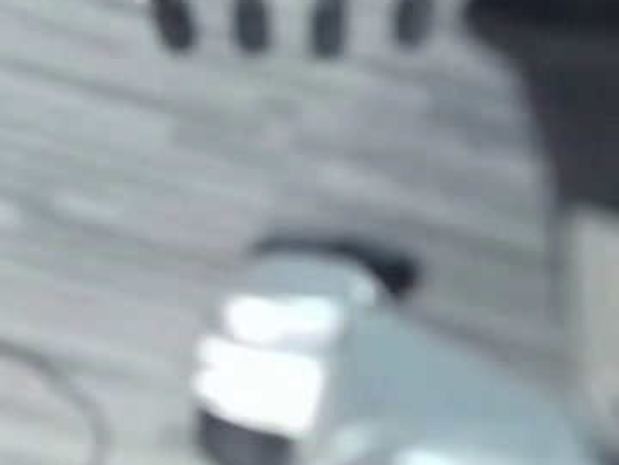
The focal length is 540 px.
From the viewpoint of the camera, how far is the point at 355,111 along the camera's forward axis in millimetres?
559

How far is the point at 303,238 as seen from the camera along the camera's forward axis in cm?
57.4

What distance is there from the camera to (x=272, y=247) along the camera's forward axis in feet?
1.878

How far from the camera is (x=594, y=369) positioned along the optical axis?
0.276 meters

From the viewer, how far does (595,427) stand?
0.947 feet

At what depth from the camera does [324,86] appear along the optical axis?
1.833 ft

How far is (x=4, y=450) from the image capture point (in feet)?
2.069
